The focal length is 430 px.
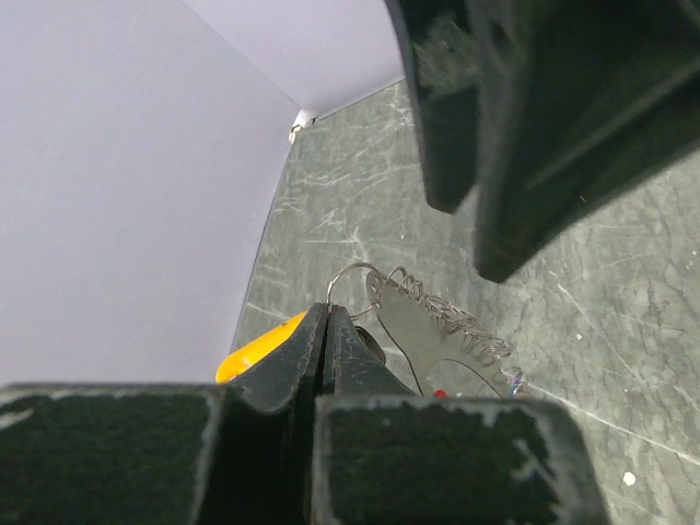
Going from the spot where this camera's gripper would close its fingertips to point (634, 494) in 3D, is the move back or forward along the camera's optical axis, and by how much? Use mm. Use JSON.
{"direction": "forward", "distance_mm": 115}

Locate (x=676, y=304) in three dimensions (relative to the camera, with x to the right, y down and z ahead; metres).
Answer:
(0.225, 0.027, 0.291)

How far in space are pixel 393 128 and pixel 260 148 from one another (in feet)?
0.844

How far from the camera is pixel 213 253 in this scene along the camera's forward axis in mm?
644

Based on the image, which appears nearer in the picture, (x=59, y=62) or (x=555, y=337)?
(x=555, y=337)

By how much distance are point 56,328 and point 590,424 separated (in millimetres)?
530

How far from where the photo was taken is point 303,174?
0.688 metres

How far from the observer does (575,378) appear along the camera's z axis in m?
0.313

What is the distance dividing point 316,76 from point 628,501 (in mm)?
690

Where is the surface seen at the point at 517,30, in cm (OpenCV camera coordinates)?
(3.1, -4.4, 7.9)

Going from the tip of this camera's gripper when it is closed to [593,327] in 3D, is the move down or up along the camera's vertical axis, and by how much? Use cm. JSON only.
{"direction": "down", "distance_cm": 2.8}

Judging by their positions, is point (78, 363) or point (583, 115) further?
point (78, 363)

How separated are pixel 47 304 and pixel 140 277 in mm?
109

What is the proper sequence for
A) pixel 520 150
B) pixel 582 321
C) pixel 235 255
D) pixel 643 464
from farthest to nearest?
pixel 235 255 → pixel 582 321 → pixel 643 464 → pixel 520 150

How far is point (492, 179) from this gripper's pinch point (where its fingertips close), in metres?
0.067

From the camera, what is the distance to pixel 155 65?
1.955 ft

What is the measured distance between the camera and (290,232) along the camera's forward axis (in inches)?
25.36

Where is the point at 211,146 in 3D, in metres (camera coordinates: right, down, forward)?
(-0.211, -0.184, 0.657)

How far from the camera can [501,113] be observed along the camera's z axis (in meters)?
0.097

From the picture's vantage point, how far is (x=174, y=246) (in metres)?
0.597

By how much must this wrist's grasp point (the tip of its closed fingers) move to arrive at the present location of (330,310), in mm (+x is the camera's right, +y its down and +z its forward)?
(-7, -5, -13)

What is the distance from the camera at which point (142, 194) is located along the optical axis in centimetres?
56.8

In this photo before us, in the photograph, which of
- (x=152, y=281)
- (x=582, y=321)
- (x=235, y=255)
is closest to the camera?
(x=582, y=321)

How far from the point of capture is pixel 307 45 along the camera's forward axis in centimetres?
66.3

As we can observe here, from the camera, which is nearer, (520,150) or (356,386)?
(356,386)

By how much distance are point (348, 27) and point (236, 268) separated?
0.396 metres

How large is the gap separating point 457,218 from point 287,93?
471 mm
